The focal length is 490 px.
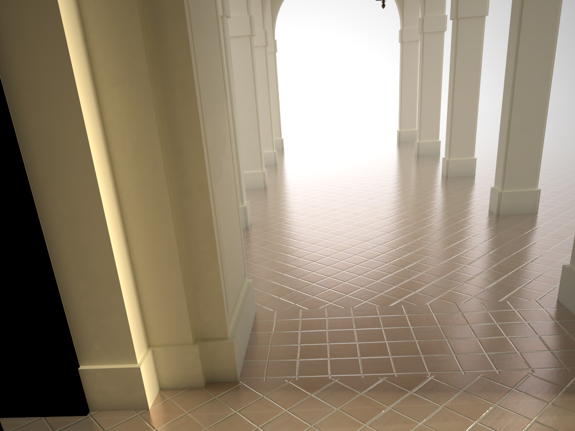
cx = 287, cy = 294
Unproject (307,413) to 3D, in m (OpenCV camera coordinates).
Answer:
(0.17, 0.98, 4.04)

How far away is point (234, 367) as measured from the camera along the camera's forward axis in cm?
449

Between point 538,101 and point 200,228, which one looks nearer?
point 200,228

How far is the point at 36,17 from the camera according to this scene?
3115 mm

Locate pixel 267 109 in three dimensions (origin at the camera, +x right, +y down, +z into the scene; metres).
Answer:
(-0.64, -5.90, 15.75)

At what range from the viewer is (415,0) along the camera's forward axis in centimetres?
1752

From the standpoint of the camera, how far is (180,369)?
4.43m

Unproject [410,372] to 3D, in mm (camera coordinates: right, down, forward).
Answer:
(1126, 717, 4494)

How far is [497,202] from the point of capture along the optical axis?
8.98m

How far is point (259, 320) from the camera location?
5.69m

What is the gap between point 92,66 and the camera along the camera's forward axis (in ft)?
11.5

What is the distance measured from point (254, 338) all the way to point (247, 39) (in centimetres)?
899

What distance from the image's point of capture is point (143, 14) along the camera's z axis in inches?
135

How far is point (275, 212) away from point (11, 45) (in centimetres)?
731

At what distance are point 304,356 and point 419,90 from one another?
13.3 meters

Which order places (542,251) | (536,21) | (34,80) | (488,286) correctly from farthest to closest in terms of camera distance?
1. (536,21)
2. (542,251)
3. (488,286)
4. (34,80)

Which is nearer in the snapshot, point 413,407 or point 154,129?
point 154,129

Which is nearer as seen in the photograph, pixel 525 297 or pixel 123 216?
pixel 123 216

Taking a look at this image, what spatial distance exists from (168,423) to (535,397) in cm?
303

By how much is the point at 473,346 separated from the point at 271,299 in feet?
8.20

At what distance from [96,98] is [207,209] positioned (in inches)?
43.9

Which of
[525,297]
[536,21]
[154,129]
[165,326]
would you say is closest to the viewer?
[154,129]

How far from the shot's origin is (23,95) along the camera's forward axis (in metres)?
3.31
